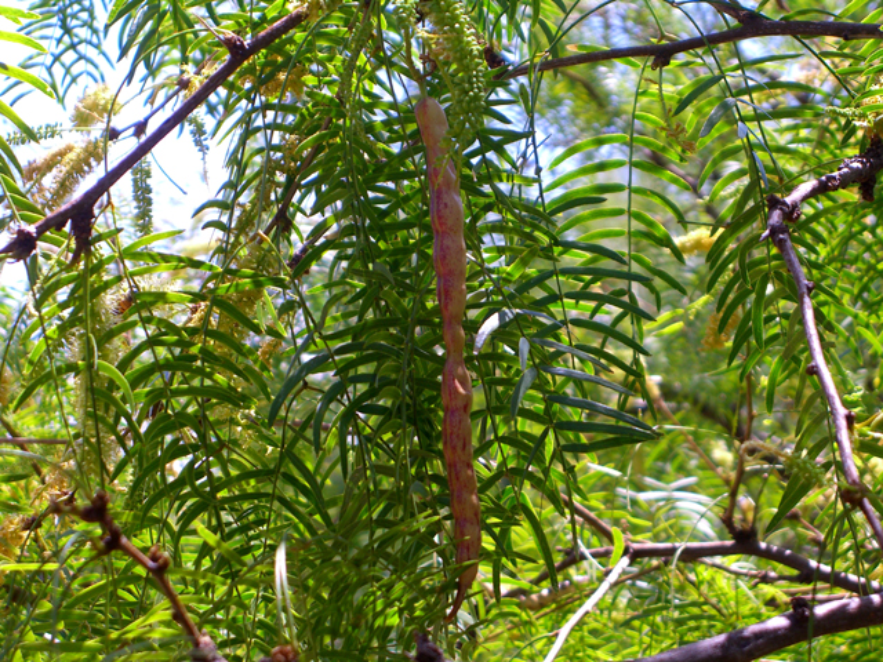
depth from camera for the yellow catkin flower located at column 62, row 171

Around 0.447 meters

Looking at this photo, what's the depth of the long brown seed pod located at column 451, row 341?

Around 0.361 meters

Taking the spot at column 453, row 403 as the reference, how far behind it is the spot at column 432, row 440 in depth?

Around 0.054 meters

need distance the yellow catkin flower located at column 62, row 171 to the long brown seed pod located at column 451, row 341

Around 0.189 meters

